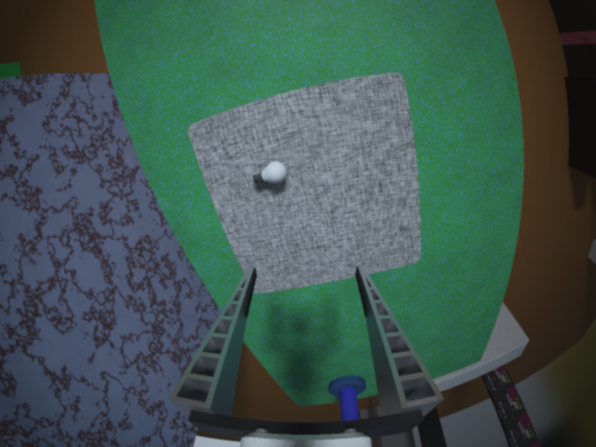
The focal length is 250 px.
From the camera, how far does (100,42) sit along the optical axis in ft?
2.484

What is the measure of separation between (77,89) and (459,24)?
87.4cm

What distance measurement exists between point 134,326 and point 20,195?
435 mm

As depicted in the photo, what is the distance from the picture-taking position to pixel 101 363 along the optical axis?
372 mm

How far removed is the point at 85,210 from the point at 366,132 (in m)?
0.642

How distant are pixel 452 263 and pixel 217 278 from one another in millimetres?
371

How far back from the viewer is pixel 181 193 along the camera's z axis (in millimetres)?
302

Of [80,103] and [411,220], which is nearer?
[411,220]

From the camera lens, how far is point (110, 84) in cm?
56.2

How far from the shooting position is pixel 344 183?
28.9 cm

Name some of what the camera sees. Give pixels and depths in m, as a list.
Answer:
- bulb [271,173]: 0.262 m

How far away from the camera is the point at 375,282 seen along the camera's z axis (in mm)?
354

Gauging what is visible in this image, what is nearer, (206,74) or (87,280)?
(206,74)

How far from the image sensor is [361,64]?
0.226 metres

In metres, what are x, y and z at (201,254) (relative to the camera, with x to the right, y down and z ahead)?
(-0.143, 0.046, 0.344)

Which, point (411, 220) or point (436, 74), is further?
point (411, 220)

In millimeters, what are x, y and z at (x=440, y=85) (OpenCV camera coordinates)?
(168, -164, 226)

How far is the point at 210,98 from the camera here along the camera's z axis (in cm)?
24.8
